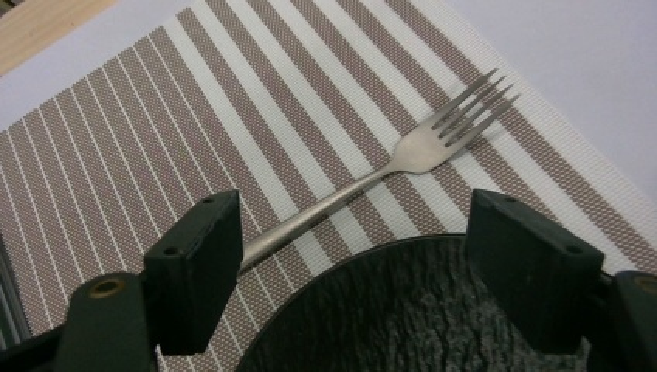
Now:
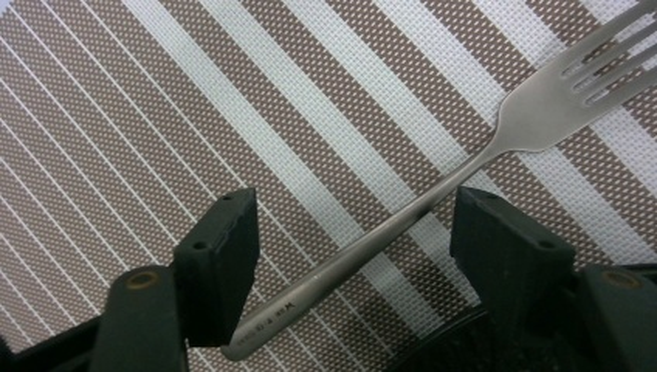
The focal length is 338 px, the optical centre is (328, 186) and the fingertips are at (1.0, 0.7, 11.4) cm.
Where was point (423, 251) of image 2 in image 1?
[338, 233]
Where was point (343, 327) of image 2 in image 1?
[280, 296]
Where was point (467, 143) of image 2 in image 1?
[375, 164]
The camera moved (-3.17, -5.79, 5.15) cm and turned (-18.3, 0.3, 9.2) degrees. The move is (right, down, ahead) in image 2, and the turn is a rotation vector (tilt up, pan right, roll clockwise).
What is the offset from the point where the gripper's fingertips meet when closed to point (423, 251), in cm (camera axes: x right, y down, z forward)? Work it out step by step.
Same point in image 1: (338, 233)
Lens distortion: small
With the camera's turn undone = (338, 233) rotated by (18.3, -0.3, -9.2) degrees = (335, 122)
Parallax in y = 122 - 251 = -129 px
Pixels from centre = 122 - 186 = -64 px
Depth = (focal length * move down - pixels from centre * move ahead) / parallax = (338 * (-5.79) - (-64) * 5.15) / (-129) = (-1957.02 - (-329.6)) / (-129) = -1627.42 / (-129) = 12.6 cm
Right of the camera = (x - centre x) * depth / focal length = (423 - 328) * 12.6 / 338 = 3.5 cm
Down from the camera = (y - centre y) * depth / focal length = (251 - 186) * 12.6 / 338 = 2.4 cm
Offset = (right, down, depth) - fingertips = (3.5, 2.4, 12.6) - (1.0, 0.7, 11.4) = (2.5, 1.7, 1.2) cm
Would closing now pinch that exact spot? no
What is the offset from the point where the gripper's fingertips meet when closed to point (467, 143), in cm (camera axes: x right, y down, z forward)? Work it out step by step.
Same point in image 1: (375, 164)
Lens distortion: small
With the camera's turn undone = (375, 164) rotated by (18.3, -0.3, -9.2) degrees = (363, 42)
Parallax in x = 363 - 467 = -104 px
Pixels from centre = 363 - 328 = 35 px
Depth = (focal length * move right - pixels from centre * move ahead) / parallax = (338 * (-3.17) - 35 * 5.15) / (-104) = (-1071.46 - 180.25) / (-104) = -1251.71 / (-104) = 12.0 cm
Right of the camera = (x - centre x) * depth / focal length = (467 - 328) * 12.0 / 338 = 4.9 cm
Down from the camera = (y - centre y) * depth / focal length = (143 - 186) * 12.0 / 338 = -1.5 cm
Offset = (right, down, depth) - fingertips = (4.9, -1.5, 12.0) - (1.0, 0.7, 11.4) = (3.9, -2.2, 0.6) cm
Would closing now pinch that exact spot? no
